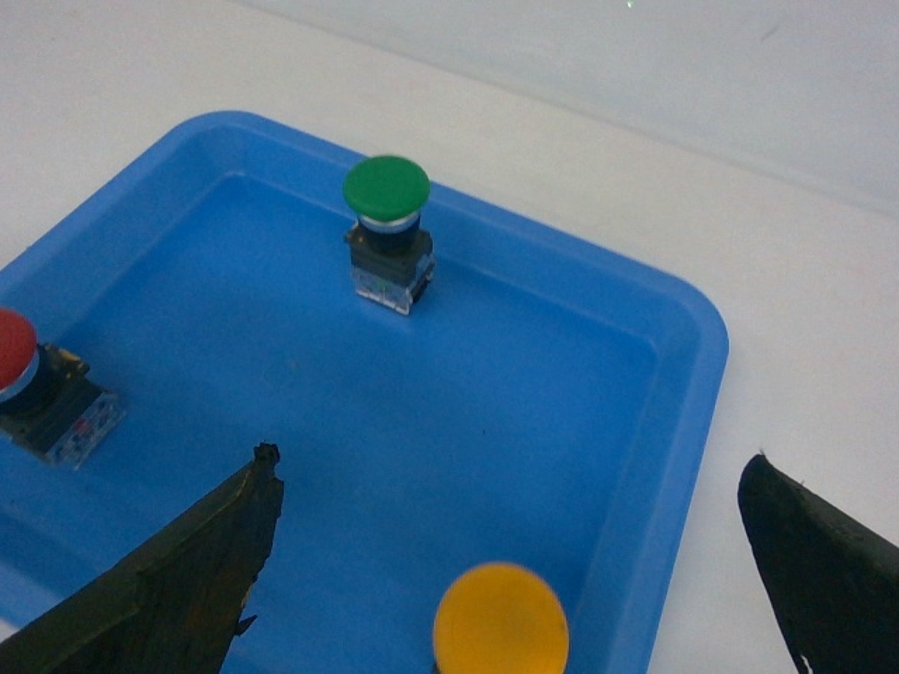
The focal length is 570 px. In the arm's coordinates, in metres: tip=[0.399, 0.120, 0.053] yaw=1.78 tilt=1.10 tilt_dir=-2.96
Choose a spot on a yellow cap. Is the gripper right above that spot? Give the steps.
Yellow cap: at (502, 624)
Going straight down, the gripper lands at: (478, 573)
Offset right in the picture ≈ 0.007 m
Offset up in the picture ≈ -0.013 m
Picture right, in the arm's axes = (cos(yaw), sin(yaw)) = (cos(1.78), sin(1.78)) = (-0.208, 0.978)
Picture up, in the arm's axes = (-sin(yaw), cos(yaw)) = (-0.978, -0.208)
Move = offset right × picture right + offset up × picture up = 0.007 × (-0.208, 0.978) + (-0.013) × (-0.978, -0.208) = (0.011, 0.010) m
Target = tip + move = (0.399, 0.120) + (0.011, 0.010) = (0.410, 0.130) m
Distance to move = √(0.011² + 0.010²) = 0.015 m
Lined up (within 0.02 m)? 0.015 < 0.02, so yes
